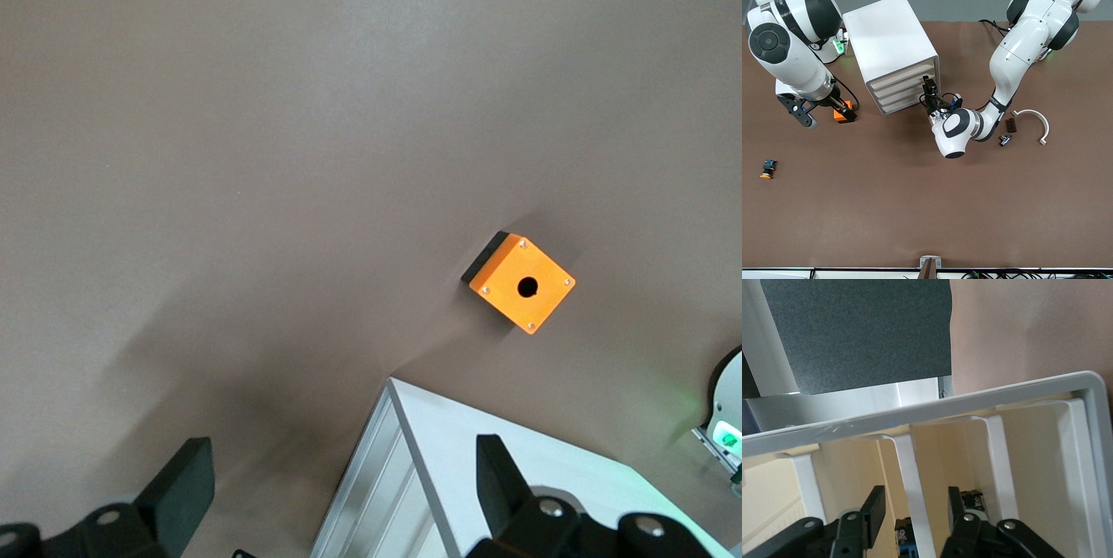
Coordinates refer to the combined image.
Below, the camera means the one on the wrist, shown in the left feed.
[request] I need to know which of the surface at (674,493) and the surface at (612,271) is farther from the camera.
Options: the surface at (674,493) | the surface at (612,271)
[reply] the surface at (674,493)
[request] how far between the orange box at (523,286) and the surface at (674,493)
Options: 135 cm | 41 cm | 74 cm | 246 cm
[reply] 41 cm
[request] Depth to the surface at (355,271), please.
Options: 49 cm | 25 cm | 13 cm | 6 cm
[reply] 49 cm
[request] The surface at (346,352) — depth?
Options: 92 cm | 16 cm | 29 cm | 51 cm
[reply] 51 cm
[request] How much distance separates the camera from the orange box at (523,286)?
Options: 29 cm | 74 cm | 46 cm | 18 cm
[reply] 46 cm
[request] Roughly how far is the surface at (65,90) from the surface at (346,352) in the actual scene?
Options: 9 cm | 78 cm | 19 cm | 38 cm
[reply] 38 cm
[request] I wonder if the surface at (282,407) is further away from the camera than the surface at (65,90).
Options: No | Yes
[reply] Yes
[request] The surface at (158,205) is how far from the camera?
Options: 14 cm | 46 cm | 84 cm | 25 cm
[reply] 46 cm
